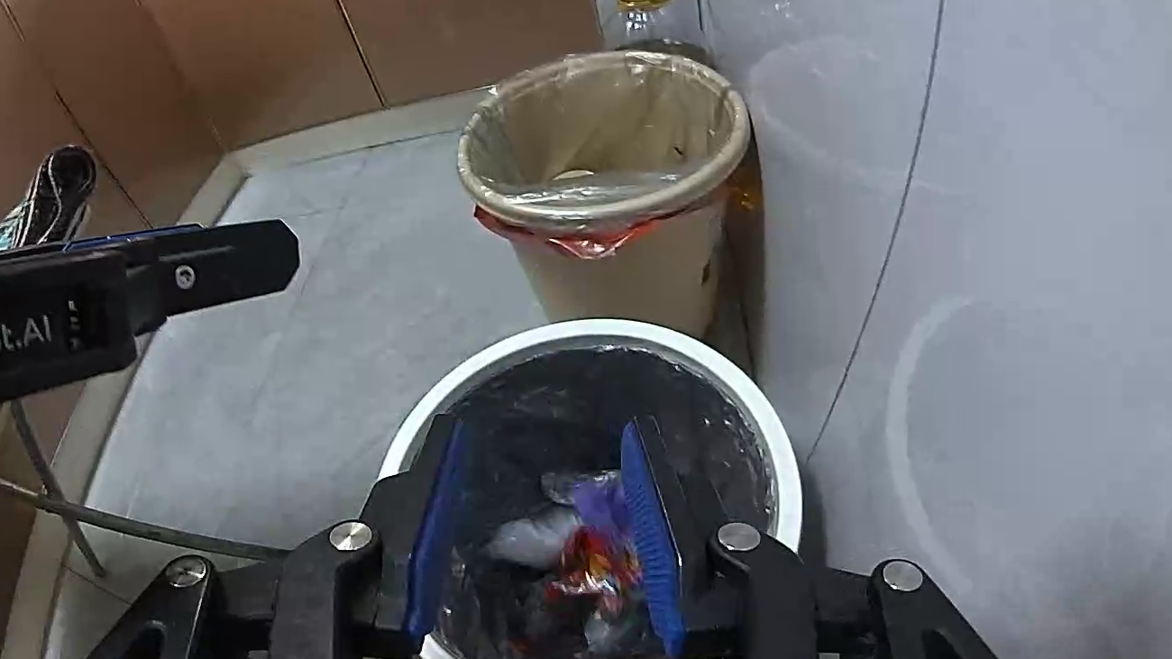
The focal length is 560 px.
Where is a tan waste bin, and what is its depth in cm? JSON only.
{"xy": [572, 127], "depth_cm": 61.9}
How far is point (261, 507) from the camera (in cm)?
61.2
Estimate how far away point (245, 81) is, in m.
0.994
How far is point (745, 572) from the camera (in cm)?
6.9
